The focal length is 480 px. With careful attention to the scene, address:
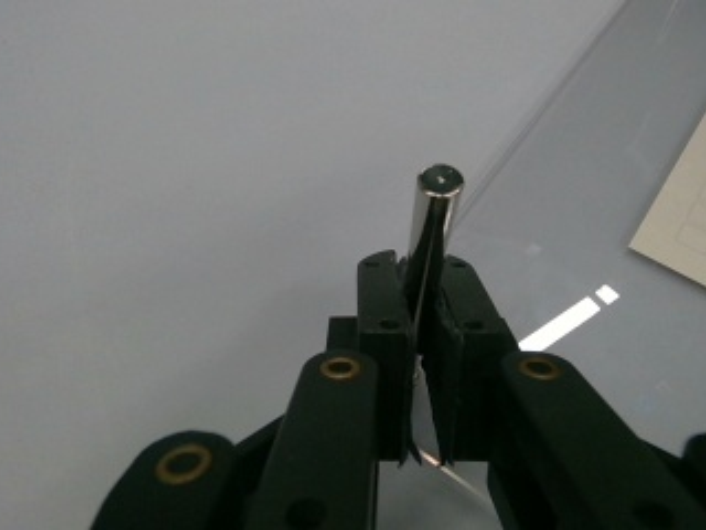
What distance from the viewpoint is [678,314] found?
12.6 cm

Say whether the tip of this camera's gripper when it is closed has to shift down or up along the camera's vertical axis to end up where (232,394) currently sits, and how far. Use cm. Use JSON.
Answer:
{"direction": "down", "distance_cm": 2.4}

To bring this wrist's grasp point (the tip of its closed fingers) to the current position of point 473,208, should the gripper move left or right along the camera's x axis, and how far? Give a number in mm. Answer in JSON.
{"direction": "right", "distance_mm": 26}

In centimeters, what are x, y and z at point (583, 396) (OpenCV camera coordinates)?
(3.2, 1.8, 6.5)

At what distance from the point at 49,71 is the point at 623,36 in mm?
241

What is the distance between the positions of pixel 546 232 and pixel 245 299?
90 mm

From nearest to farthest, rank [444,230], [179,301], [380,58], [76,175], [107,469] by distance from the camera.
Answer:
[444,230] < [107,469] < [179,301] < [76,175] < [380,58]

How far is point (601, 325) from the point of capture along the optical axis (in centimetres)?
12.5

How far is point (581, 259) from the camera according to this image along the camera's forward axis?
13.7cm

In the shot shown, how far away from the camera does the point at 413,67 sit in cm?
19.2

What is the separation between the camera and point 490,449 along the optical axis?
0.259 feet

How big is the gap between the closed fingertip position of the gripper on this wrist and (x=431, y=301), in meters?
0.022

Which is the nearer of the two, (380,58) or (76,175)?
(76,175)

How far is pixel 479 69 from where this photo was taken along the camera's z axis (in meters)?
0.189

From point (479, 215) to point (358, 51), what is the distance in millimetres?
97

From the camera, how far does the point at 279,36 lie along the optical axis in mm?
207

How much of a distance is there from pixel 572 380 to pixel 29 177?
177 millimetres

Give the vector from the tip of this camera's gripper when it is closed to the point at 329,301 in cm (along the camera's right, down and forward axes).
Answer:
(-1.8, 0.3, 1.9)

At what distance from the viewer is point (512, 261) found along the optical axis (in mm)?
138

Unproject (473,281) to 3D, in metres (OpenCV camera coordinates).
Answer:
(0.023, 0.003, 0.093)

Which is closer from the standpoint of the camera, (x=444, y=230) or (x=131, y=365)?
(x=444, y=230)

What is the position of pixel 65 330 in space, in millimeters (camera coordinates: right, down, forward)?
(-78, 18, 131)

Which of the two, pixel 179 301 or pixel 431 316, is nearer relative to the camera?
pixel 431 316

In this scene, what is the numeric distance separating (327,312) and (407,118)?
0.275 ft

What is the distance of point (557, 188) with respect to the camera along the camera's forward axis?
0.500 feet

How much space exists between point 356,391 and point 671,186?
0.138 m

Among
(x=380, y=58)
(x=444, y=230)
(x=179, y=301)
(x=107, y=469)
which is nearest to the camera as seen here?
(x=444, y=230)
